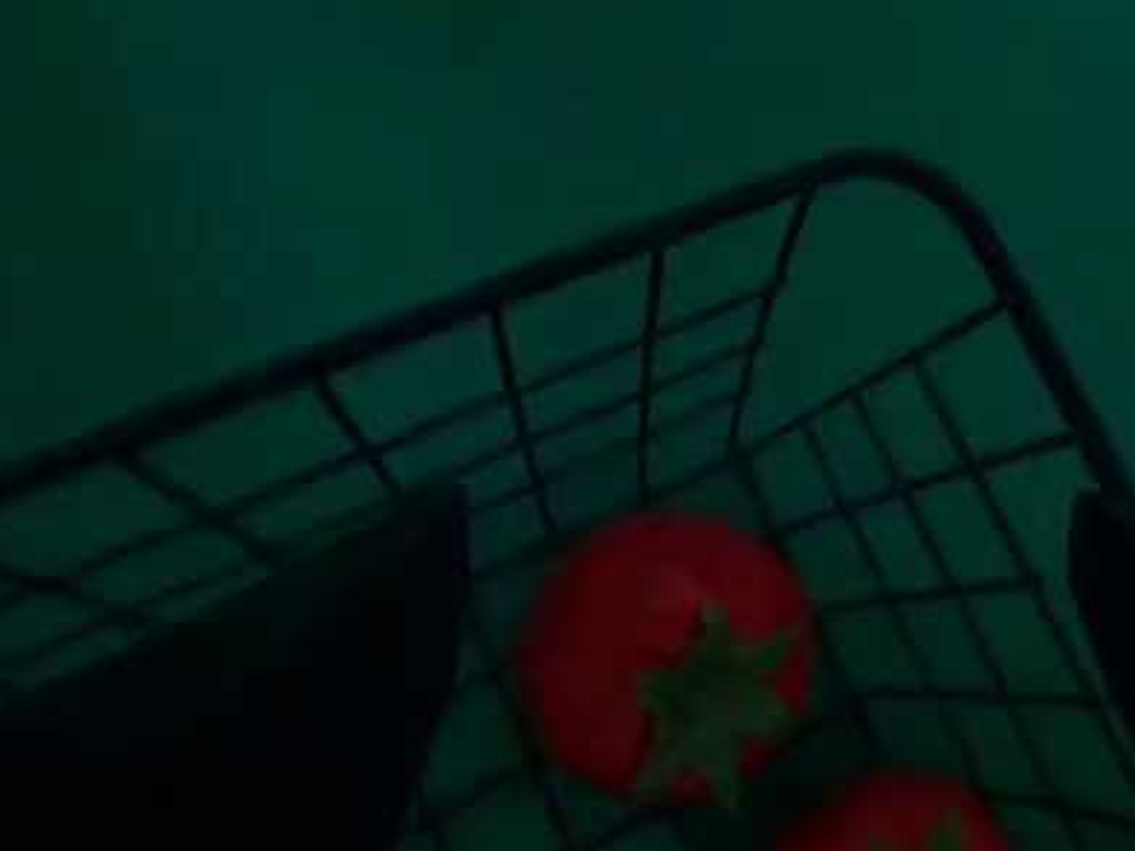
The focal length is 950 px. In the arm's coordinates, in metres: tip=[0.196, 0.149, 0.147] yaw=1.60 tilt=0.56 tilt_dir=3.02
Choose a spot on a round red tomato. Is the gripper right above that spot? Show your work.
Round red tomato: at (667, 632)
Spot straight below the gripper: (692, 534)
Offset right in the picture: about -0.006 m
Offset up in the picture: about -0.021 m
Picture right, in the arm's axes = (cos(yaw), sin(yaw)) = (cos(1.60), sin(1.60)) = (-0.029, 1.000)
Picture up, in the arm's axes = (-sin(yaw), cos(yaw)) = (-1.000, -0.029)
Move = offset right * picture right + offset up * picture up = -0.006 * (-0.029, 1.000) + (-0.021) * (-1.000, -0.029) = (0.021, -0.005) m
Goal = tip + move = (0.196, 0.149) + (0.021, -0.005) = (0.217, 0.144) m
Length of the move = sqrt(0.021^2 + (-0.005)^2) = 0.022 m
Lined up (within 0.02 m)? 0.022 >= 0.02, so no
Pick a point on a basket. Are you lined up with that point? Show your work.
Basket: at (783, 369)
Spot straight below the gripper: (692, 534)
Offset right in the picture: about 0.033 m
Offset up in the picture: about 0.049 m
Picture right, in the arm's axes = (cos(yaw), sin(yaw)) = (cos(1.60), sin(1.60)) = (-0.029, 1.000)
Picture up, in the arm's axes = (-sin(yaw), cos(yaw)) = (-1.000, -0.029)
Move = offset right * picture right + offset up * picture up = 0.033 * (-0.029, 1.000) + 0.049 * (-1.000, -0.029) = (-0.050, 0.032) m
Goal = tip + move = (0.196, 0.149) + (-0.050, 0.032) = (0.146, 0.181) m
Length of the move = sqrt((-0.050)^2 + 0.032^2) = 0.059 m
Lined up (within 0.02 m)? 0.059 >= 0.02, so no
